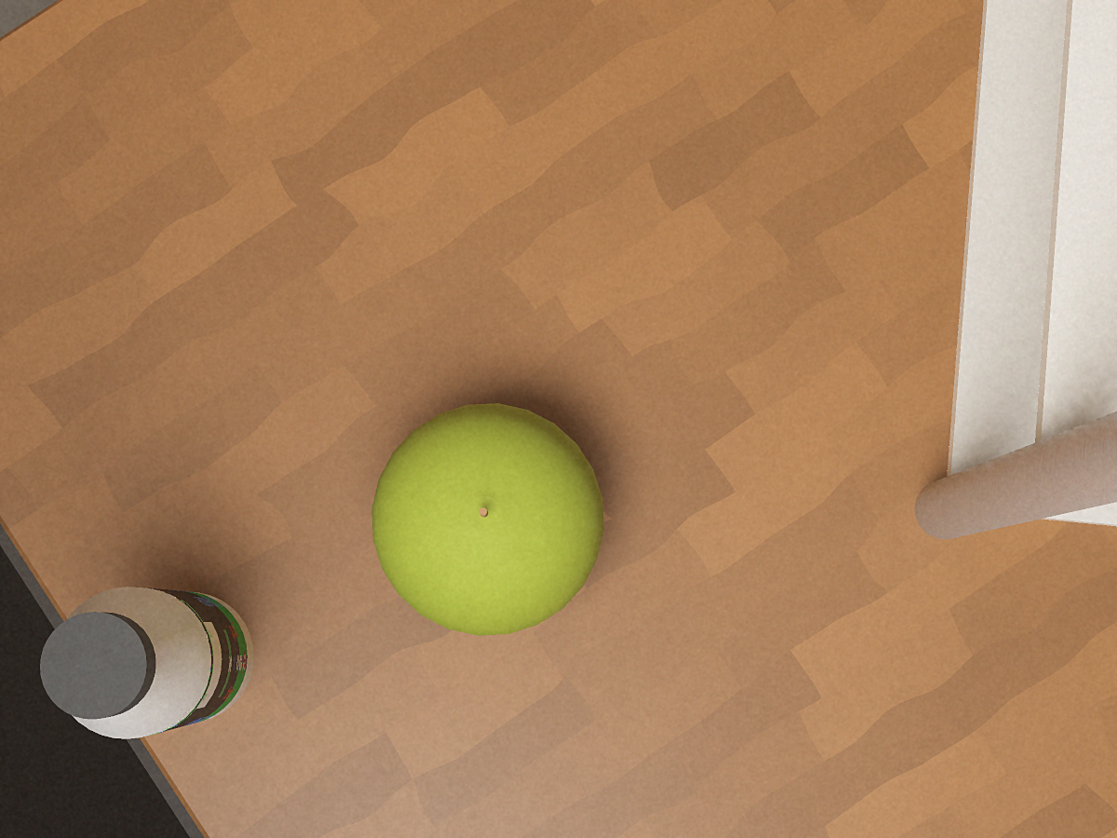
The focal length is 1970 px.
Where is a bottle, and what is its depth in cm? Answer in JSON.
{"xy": [147, 661], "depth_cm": 55.7}
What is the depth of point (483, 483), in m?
0.63
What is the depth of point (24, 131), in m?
0.72
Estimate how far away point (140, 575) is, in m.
0.70
